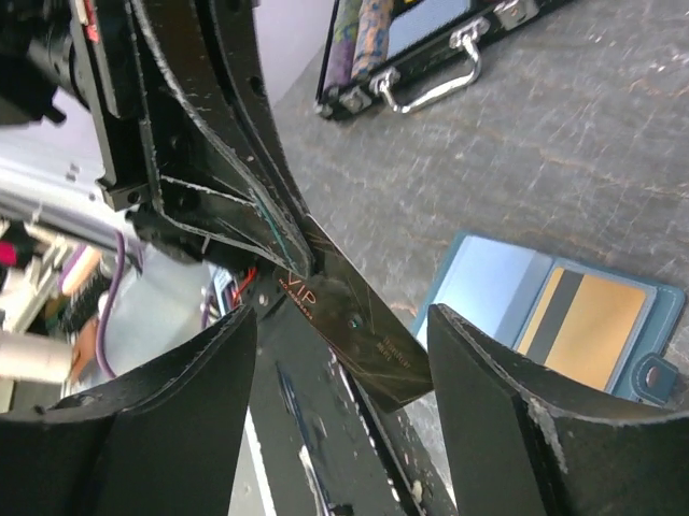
range offset point (x=78, y=382) behind point (x=556, y=185) (centimeters):
46.8
straight-line distance point (x=78, y=382) to point (x=20, y=305) (centimeters):
64.4
point (x=20, y=305) z-depth (centimeters):
126.6
